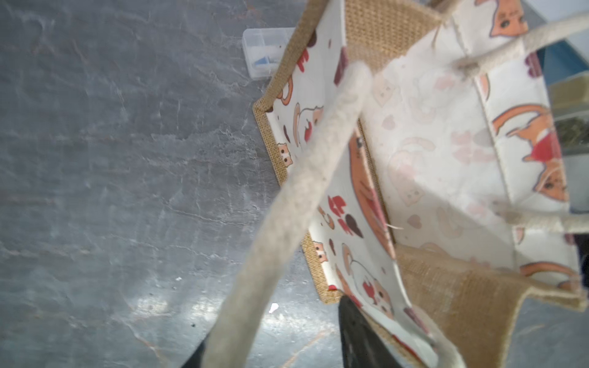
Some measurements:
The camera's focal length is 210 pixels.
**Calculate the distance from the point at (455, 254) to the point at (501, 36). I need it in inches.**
6.4 inches

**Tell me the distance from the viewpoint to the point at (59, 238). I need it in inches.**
6.5 inches

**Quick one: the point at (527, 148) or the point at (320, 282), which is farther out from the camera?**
The point at (320, 282)

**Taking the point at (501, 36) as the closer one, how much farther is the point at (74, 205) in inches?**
1.6 inches

